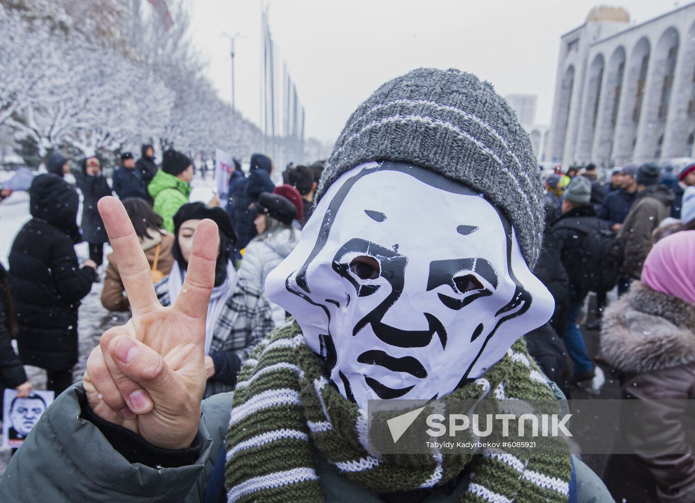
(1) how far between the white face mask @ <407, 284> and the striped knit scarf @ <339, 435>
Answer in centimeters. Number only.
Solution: 17.8
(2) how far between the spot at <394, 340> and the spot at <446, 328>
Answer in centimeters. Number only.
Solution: 5.3
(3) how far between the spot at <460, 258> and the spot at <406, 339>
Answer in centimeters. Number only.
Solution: 9.5
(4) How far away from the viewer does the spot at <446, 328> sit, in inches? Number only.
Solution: 22.1
